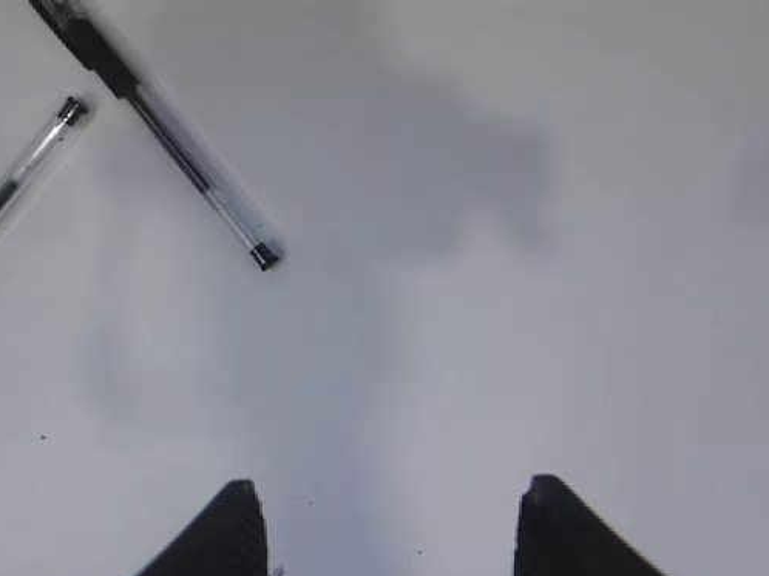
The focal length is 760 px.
side-to-side offset of the pen at [77, 42] from fingertips
Measure in cm. Number only. Positive means right. -> -10.8
How far in front of the tool tip does the pen at [77, 42] sit along the tool axis, ignoring sideways offset in cm? Number only. -> 20.3
